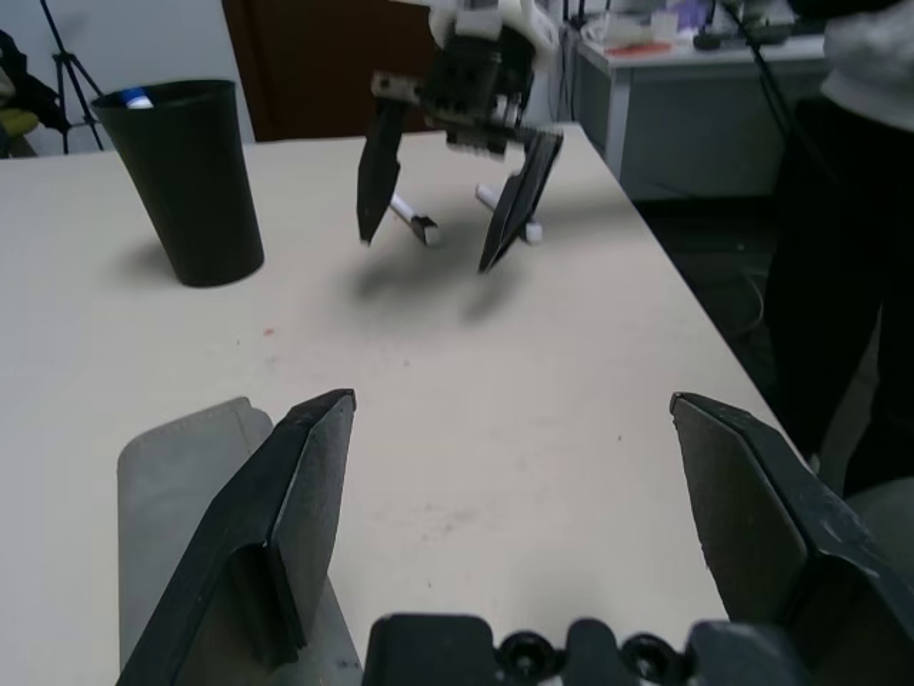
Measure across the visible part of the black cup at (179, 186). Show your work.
True size ≈ 13.2 cm
Edges: (162, 85), (196, 286)
Apparent size = √((196 − 162)² + (286 − 85)²) = 204 px
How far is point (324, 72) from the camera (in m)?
1.867
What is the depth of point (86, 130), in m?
2.070
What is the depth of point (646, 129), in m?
1.751
